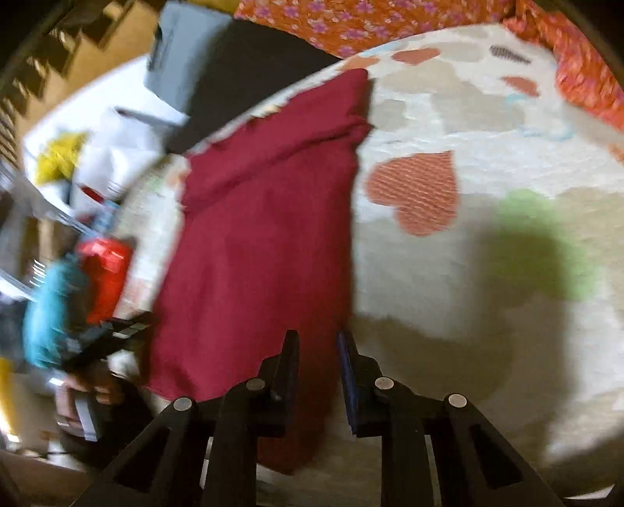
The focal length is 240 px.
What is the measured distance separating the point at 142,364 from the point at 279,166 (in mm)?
371

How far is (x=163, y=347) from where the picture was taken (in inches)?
10.69

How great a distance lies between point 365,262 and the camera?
174mm

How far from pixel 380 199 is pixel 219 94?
1.935ft

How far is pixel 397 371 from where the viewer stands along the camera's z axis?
0.439 ft

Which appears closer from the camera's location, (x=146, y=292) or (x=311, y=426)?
(x=311, y=426)

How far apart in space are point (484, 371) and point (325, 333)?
4.31 inches

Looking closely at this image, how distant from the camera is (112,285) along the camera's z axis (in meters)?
0.462

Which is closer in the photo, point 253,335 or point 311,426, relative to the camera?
point 311,426

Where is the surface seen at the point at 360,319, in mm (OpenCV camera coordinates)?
(33, 31, 161)

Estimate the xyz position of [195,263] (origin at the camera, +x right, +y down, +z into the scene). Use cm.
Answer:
(-16.1, -1.6, 30.0)

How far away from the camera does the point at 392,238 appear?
0.549ft

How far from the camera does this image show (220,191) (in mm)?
339

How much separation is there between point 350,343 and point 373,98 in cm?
29.9

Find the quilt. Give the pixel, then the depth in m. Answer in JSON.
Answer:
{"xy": [468, 195], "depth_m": 0.143}

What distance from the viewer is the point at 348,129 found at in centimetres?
22.5

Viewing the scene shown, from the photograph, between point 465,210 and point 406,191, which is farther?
point 406,191

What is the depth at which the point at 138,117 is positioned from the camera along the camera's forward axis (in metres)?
0.604
